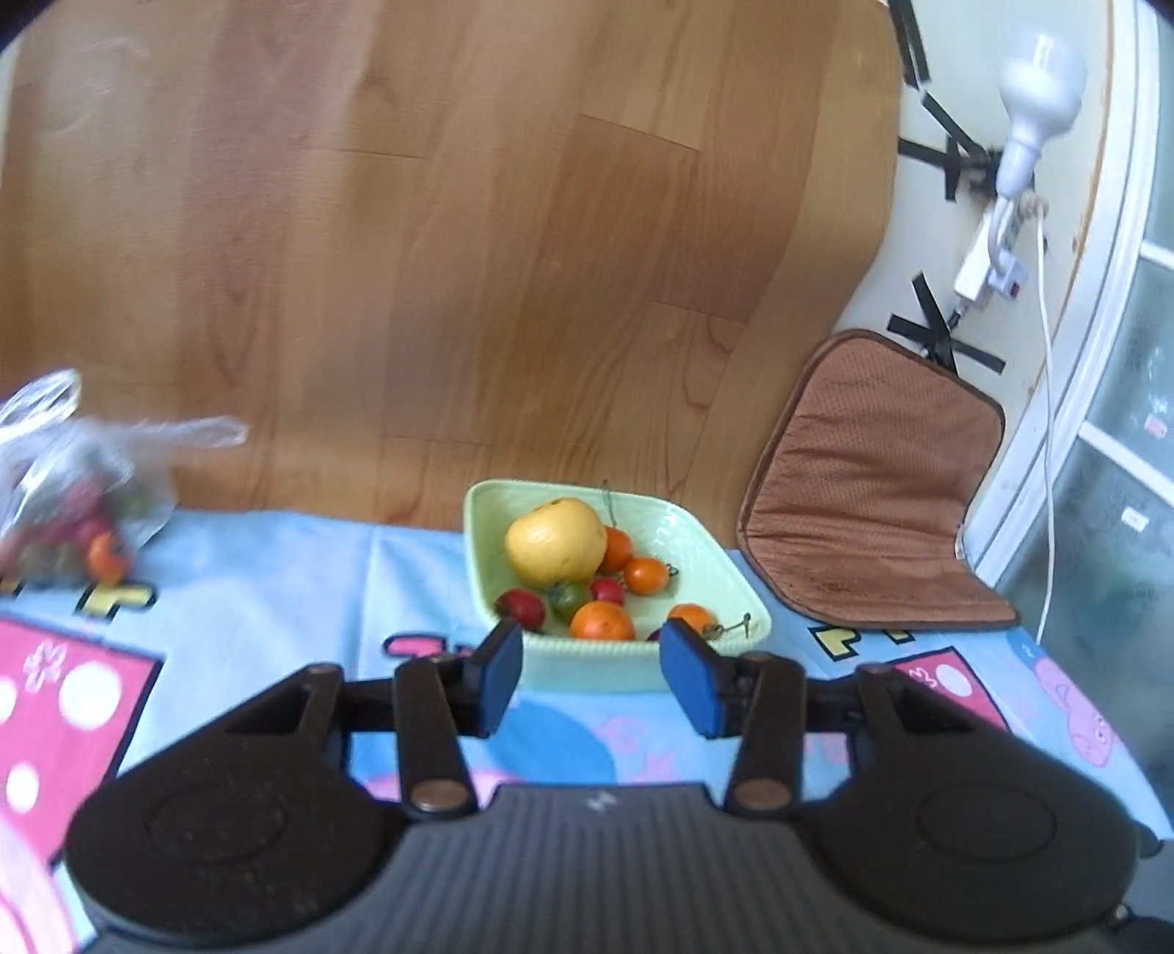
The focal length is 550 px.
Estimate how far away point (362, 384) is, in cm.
37.8
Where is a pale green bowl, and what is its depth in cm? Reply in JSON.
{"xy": [716, 573], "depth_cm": 37.4}
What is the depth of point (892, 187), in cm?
36.0
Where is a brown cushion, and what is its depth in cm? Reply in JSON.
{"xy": [877, 485], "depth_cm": 54.5}
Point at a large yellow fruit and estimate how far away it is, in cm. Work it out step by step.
Position in the image: (556, 541)
Edges: (504, 552), (606, 535)
Size in the image = sqrt((606 - 504)^2 + (552 - 535)^2) = 103 px
Physical size: about 6.6 cm
Depth = focal length * physical size / size in the image = 550 * 6.6 / 103 = 35.2 cm
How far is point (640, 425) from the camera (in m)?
0.461
